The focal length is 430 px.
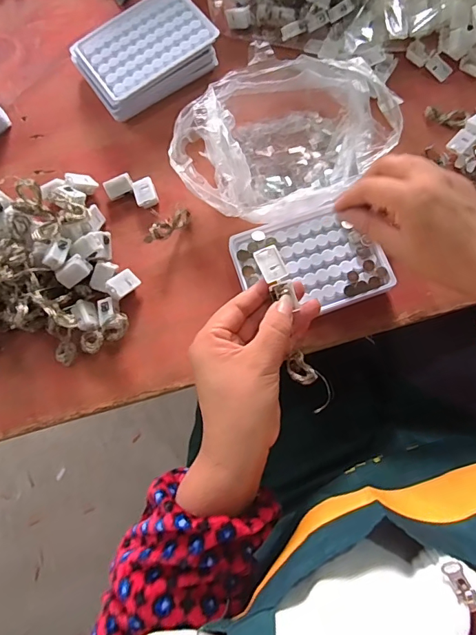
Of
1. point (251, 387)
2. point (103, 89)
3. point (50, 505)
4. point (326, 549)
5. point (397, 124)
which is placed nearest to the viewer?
point (326, 549)

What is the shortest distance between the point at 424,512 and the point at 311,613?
0.098 metres

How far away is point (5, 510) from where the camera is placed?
0.929 m

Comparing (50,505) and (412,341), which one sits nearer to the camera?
(412,341)

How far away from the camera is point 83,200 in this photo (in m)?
0.422

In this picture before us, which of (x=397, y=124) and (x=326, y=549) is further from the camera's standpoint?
(x=397, y=124)

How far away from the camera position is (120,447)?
36.89 inches

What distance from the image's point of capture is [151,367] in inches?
16.09

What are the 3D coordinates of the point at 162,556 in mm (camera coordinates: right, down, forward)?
(-45, 148, 306)

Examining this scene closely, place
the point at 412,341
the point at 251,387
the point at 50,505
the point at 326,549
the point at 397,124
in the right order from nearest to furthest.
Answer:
the point at 326,549 < the point at 251,387 < the point at 397,124 < the point at 412,341 < the point at 50,505

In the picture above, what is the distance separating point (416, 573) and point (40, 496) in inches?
33.21

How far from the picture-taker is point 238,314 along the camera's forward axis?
33.4 centimetres

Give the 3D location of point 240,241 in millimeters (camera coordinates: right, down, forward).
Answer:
(5, -74, 400)

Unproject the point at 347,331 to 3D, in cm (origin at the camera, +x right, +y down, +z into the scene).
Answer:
(10.2, 0.9, 39.0)

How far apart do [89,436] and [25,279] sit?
0.611 metres

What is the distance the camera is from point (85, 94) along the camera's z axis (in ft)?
1.570

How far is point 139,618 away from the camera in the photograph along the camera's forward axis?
0.307m

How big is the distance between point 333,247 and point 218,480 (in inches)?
8.49

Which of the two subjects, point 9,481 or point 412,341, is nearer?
point 412,341

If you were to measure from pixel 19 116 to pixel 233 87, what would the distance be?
24.3cm

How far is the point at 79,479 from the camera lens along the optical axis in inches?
36.80

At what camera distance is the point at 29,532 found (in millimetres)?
922

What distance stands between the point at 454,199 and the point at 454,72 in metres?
0.258
